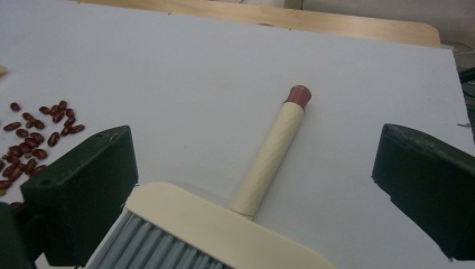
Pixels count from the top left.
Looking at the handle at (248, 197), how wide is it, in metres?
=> 0.021
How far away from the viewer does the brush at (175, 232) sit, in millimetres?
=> 178
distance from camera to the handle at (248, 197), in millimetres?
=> 192
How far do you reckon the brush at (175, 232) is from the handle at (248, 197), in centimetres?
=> 6.0
